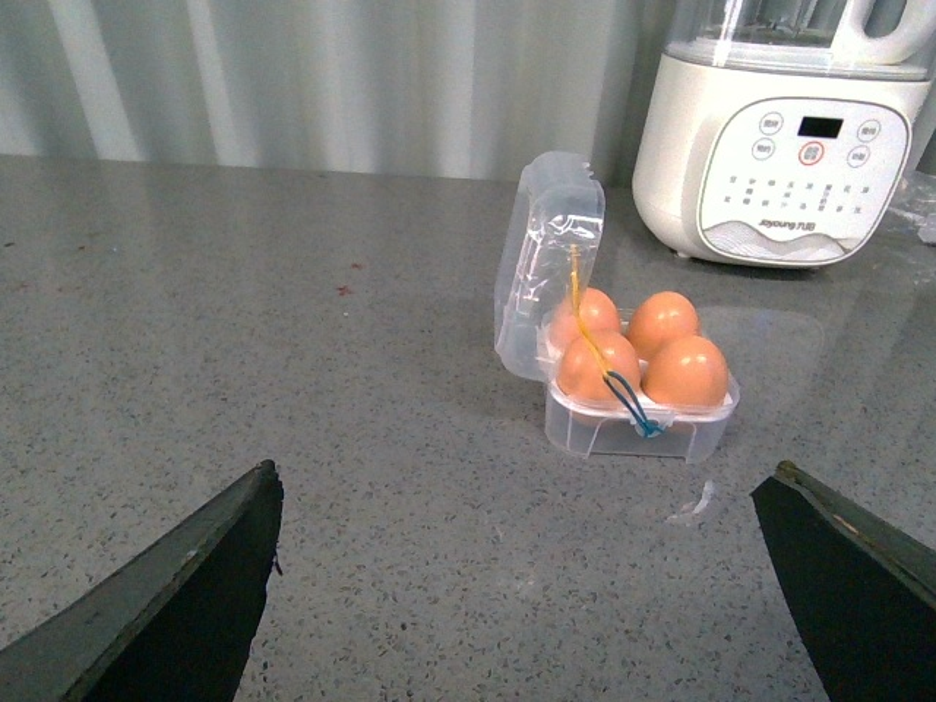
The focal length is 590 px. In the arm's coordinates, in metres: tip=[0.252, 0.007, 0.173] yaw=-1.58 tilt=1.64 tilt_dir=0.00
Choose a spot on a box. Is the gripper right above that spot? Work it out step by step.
Box: at (597, 435)
Going straight down, the gripper lands: below the image
Gap right in the image ≈ 0.060 m
Gap up in the image ≈ 0.172 m
Image right, in the arm's axes = (cos(yaw), sin(yaw)) = (cos(-1.58), sin(-1.58)) = (-0.009, -1.000)
Image up, in the arm's axes = (-sin(yaw), cos(yaw)) = (1.000, -0.009)
Move = gap right × image right + gap up × image up = 0.060 × (-0.009, -1.000) + 0.172 × (1.000, -0.009) = (0.171, -0.062) m
New position = tip + move = (0.252, 0.007) + (0.171, -0.062) = (0.423, -0.055) m
Distance to move = √(0.171² + (-0.062)²) = 0.182 m
Lined up (within 0.02 m)? 0.182 ≥ 0.02, so no
